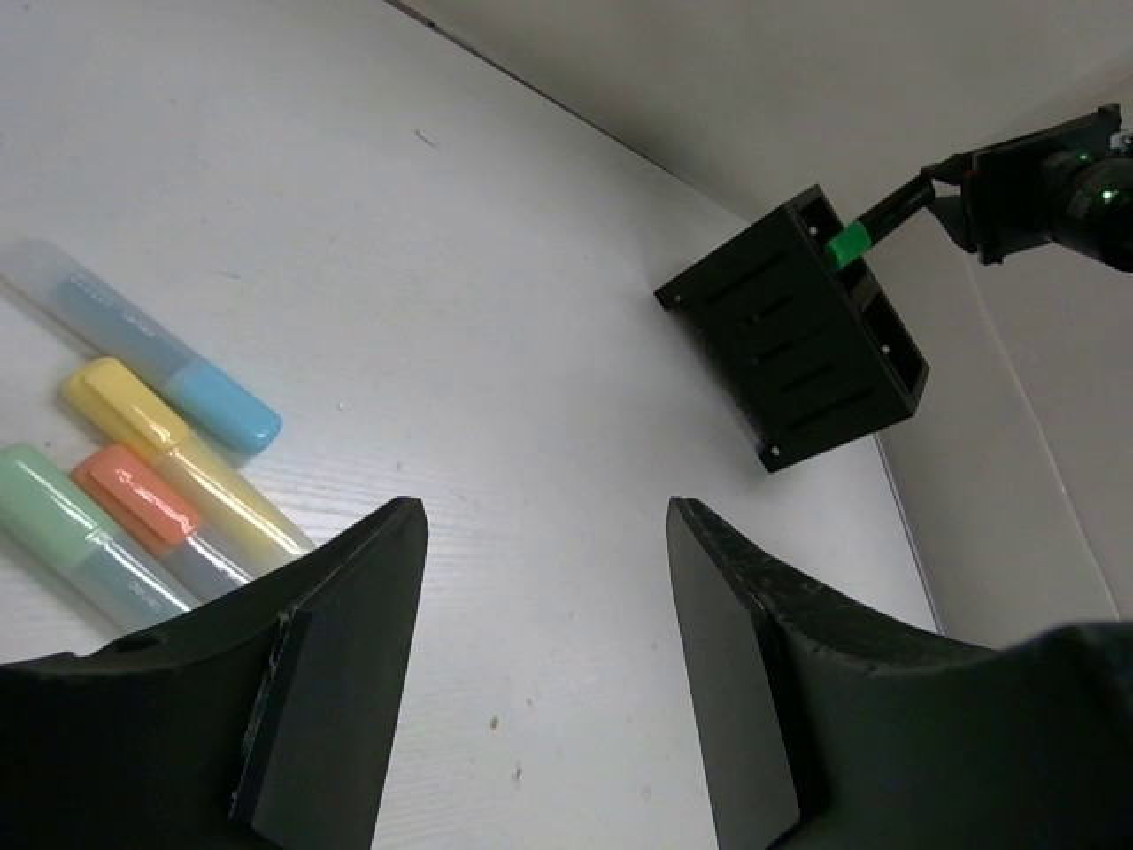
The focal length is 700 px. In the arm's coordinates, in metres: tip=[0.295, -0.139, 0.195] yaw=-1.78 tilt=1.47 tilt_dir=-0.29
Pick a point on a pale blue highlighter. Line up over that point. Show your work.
Pale blue highlighter: pixel (41, 270)
Going straight down, the gripper lands at: (249, 668)
Gap right in the picture ≈ -0.117 m
Gap up in the picture ≈ 0.134 m
Picture right, in the arm's axes = (cos(yaw), sin(yaw)) = (cos(-1.78), sin(-1.78)) = (-0.208, -0.978)
Picture up, in the arm's axes = (-sin(yaw), cos(yaw)) = (0.978, -0.208)
Move = gap right × picture right + gap up × picture up = -0.117 × (-0.208, -0.978) + 0.134 × (0.978, -0.208) = (0.155, 0.087) m
New position = tip + move = (0.295, -0.139) + (0.155, 0.087) = (0.450, -0.052) m
Distance to move = √(0.155² + 0.087²) = 0.178 m
Already lined up (within 0.02 m)? 0.178 ≥ 0.02, so no
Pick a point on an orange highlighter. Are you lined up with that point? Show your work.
Orange highlighter: pixel (199, 556)
Going straight down, the gripper lands at: (249, 668)
Gap right in the picture ≈ -0.031 m
Gap up in the picture ≈ 0.035 m
Picture right, in the arm's axes = (cos(yaw), sin(yaw)) = (cos(-1.78), sin(-1.78)) = (-0.208, -0.978)
Picture up, in the arm's axes = (-sin(yaw), cos(yaw)) = (0.978, -0.208)
Move = gap right × picture right + gap up × picture up = -0.031 × (-0.208, -0.978) + 0.035 × (0.978, -0.208) = (0.041, 0.023) m
New position = tip + move = (0.295, -0.139) + (0.041, 0.023) = (0.336, -0.116) m
Distance to move = √(0.041² + 0.023²) = 0.047 m
Lined up (within 0.02 m)? 0.047 ≥ 0.02, so no
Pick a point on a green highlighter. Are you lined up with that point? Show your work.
Green highlighter: pixel (48, 514)
Going straight down, the gripper lands at: (249, 668)
Gap right in the picture ≈ -0.082 m
Gap up in the picture ≈ 0.036 m
Picture right, in the arm's axes = (cos(yaw), sin(yaw)) = (cos(-1.78), sin(-1.78)) = (-0.208, -0.978)
Picture up, in the arm's axes = (-sin(yaw), cos(yaw)) = (0.978, -0.208)
Move = gap right × picture right + gap up × picture up = -0.082 × (-0.208, -0.978) + 0.036 × (0.978, -0.208) = (0.052, 0.073) m
New position = tip + move = (0.295, -0.139) + (0.052, 0.073) = (0.347, -0.066) m
Distance to move = √(0.052² + 0.073²) = 0.090 m
Lined up (within 0.02 m)? 0.090 ≥ 0.02, so no
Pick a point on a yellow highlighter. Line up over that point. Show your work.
Yellow highlighter: pixel (103, 388)
Going straight down, the gripper lands at: (249, 668)
Gap right in the picture ≈ -0.082 m
Gap up in the picture ≈ 0.088 m
Picture right, in the arm's axes = (cos(yaw), sin(yaw)) = (cos(-1.78), sin(-1.78)) = (-0.208, -0.978)
Picture up, in the arm's axes = (-sin(yaw), cos(yaw)) = (0.978, -0.208)
Move = gap right × picture right + gap up × picture up = -0.082 × (-0.208, -0.978) + 0.088 × (0.978, -0.208) = (0.103, 0.062) m
New position = tip + move = (0.295, -0.139) + (0.103, 0.062) = (0.398, -0.077) m
Distance to move = √(0.103² + 0.062²) = 0.120 m
Already lined up (within 0.02 m)? 0.120 ≥ 0.02, so no
